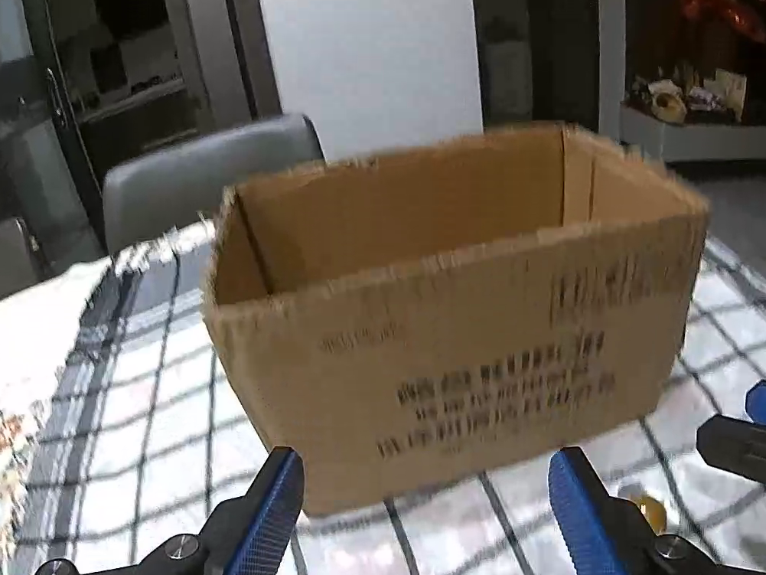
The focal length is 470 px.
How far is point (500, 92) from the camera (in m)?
3.181
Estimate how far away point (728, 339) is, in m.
0.331
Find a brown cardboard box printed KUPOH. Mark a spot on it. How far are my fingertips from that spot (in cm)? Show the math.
Where the fingertips would meet: pixel (425, 458), depth ≈ 13.1 cm
Brown cardboard box printed KUPOH: pixel (441, 313), depth ≈ 18.3 cm
Forward = object depth − fingertip depth = 18.3 − 13.1 = 5.2 cm
Right of the fingertips ≈ 0.6 cm
Down from the fingertips ≈ -4.3 cm
Distance = √(forward² + right² + down²) = √(5.2² + 0.6² + (-4.3)²) = 6.8 cm
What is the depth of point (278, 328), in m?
0.167
